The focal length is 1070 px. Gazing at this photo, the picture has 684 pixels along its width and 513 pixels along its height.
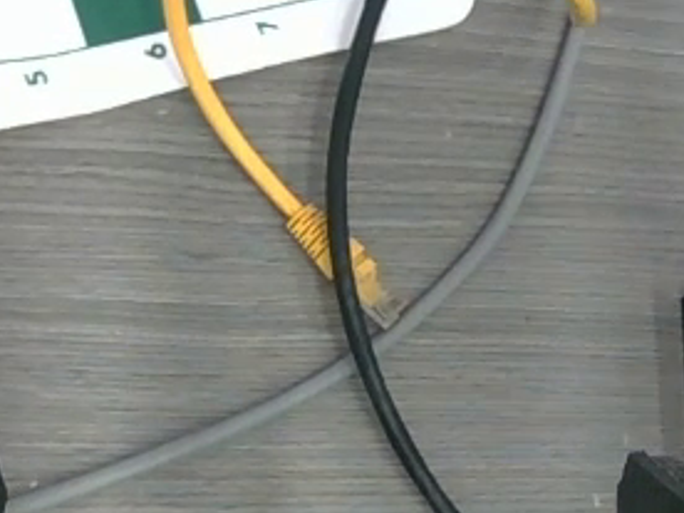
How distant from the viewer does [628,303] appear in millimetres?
358

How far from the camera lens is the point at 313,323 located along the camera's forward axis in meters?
0.33

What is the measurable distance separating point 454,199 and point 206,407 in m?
0.10

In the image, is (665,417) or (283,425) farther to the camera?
(665,417)

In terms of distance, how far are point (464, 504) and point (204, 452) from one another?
0.271 feet

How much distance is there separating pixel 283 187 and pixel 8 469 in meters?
0.12

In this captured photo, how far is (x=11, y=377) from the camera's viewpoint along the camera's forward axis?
30.1cm

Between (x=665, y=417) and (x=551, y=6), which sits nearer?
(x=665, y=417)

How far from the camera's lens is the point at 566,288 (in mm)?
354

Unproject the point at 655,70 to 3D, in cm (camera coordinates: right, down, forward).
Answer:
(10.9, -6.4, 38.1)

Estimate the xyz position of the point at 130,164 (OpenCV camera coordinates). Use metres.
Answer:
(-0.064, -0.027, 0.324)

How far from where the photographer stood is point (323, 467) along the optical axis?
12.56 inches

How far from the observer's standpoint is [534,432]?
339 mm

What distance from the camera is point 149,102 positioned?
0.33 m

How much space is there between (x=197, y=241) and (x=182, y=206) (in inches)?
0.45

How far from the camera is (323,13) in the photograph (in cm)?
35.1

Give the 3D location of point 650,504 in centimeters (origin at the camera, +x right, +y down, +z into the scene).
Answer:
(4.0, 3.2, 13.7)

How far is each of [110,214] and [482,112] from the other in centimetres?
12.7

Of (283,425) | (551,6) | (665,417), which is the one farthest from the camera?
(551,6)

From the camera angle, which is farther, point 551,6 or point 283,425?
point 551,6

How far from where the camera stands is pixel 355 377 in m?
0.33

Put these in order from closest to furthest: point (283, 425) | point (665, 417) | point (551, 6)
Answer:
point (283, 425)
point (665, 417)
point (551, 6)

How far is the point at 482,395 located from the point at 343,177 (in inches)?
3.22
